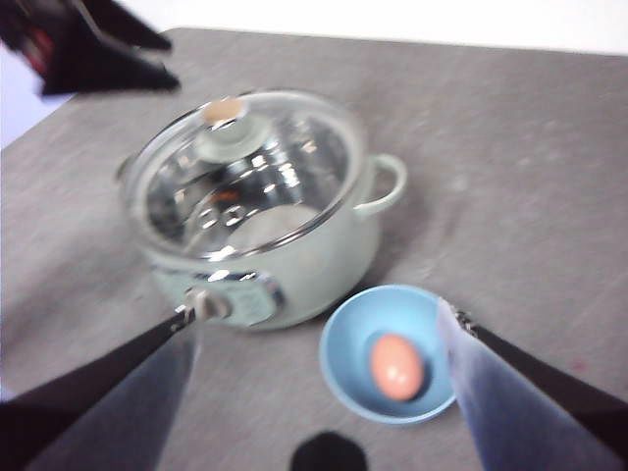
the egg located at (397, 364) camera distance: 36.9 cm
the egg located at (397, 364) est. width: 4.5 cm
